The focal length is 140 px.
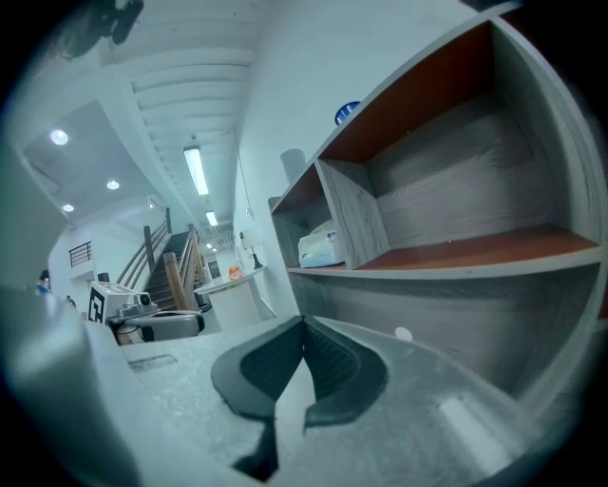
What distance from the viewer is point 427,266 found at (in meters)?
0.14

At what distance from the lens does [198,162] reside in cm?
144.2

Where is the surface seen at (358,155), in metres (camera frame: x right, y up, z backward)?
(0.105, 0.175, -0.247)

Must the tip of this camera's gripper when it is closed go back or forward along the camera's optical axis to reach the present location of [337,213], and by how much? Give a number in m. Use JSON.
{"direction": "forward", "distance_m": 0.125}

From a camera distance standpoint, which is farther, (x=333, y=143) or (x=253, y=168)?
(x=253, y=168)

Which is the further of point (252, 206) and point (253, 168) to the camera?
point (252, 206)

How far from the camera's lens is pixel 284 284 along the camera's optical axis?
1052 millimetres

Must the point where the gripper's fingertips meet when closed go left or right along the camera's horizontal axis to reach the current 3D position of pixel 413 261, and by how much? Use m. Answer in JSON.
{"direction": "right", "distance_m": 0.158}

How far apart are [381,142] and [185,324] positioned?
0.40 metres

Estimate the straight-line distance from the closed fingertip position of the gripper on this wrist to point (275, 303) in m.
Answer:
1.60

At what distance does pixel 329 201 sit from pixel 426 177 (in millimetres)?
178

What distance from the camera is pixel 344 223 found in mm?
235

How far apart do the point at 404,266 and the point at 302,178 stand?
0.839 feet

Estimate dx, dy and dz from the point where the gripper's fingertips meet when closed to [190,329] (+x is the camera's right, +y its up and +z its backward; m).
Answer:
(-0.130, -0.049, -0.022)

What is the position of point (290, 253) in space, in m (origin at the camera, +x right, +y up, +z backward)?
(-0.055, -0.034, -0.512)

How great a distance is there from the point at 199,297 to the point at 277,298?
257.4 centimetres

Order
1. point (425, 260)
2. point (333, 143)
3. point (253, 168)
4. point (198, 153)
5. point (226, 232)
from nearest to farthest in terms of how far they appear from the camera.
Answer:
point (425, 260)
point (333, 143)
point (253, 168)
point (198, 153)
point (226, 232)

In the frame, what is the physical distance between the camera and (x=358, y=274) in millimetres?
218

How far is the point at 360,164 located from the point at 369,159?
0.02 metres

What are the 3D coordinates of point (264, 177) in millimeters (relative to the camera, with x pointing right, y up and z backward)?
(-273, 445, -888)

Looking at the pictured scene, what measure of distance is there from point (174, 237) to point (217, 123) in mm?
3740

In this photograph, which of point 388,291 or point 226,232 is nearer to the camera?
point 388,291

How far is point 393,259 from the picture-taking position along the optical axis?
21.4cm

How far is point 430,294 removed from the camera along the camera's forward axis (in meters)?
0.22

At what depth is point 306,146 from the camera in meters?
0.45

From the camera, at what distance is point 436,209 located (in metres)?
0.19

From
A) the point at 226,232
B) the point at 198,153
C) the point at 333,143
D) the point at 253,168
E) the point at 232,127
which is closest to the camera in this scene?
the point at 333,143
